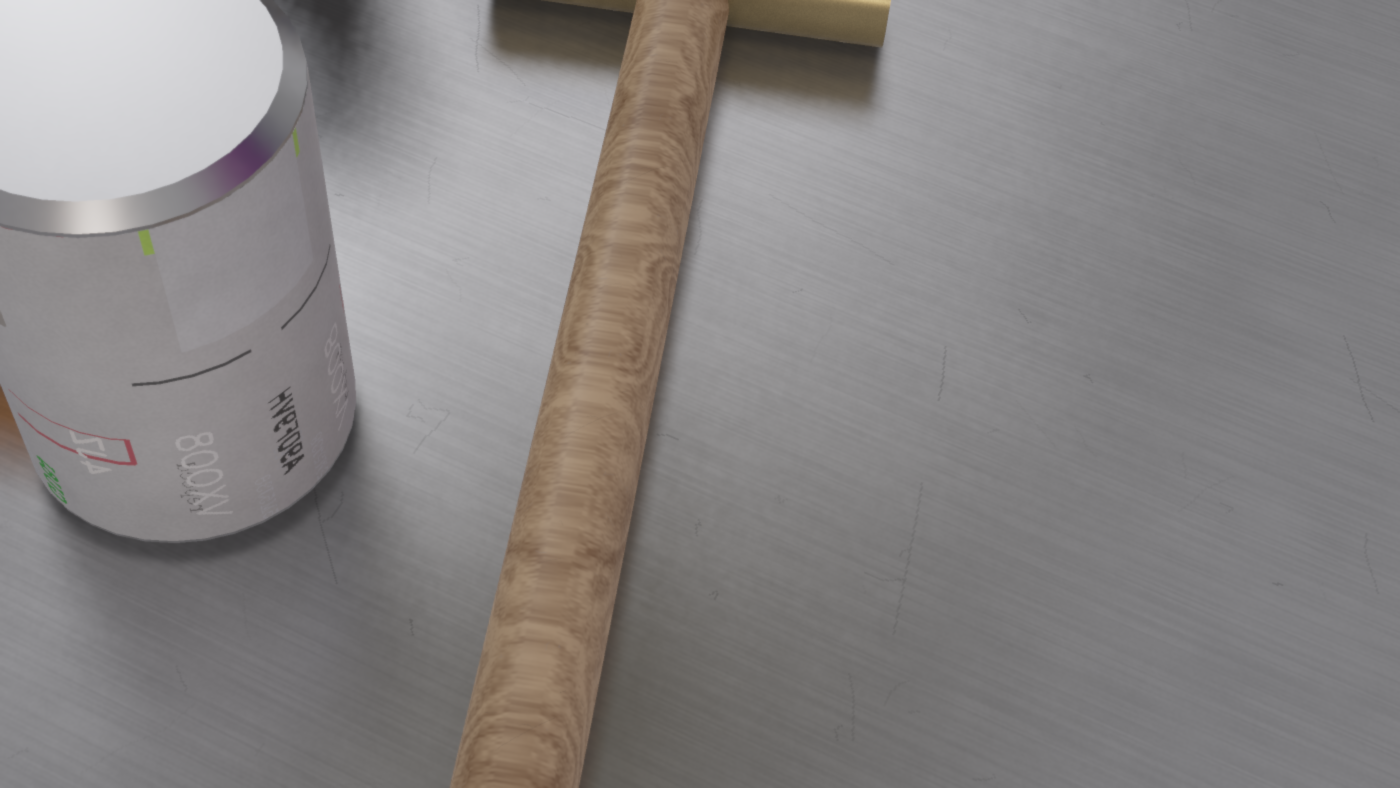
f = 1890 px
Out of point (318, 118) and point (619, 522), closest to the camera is point (619, 522).
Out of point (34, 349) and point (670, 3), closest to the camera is point (34, 349).
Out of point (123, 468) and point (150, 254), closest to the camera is point (150, 254).
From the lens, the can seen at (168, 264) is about 34.1 centimeters away.
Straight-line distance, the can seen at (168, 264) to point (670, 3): 19.1 centimeters.
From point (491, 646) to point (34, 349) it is 10.6 centimeters.
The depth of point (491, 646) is 38.2 centimeters.
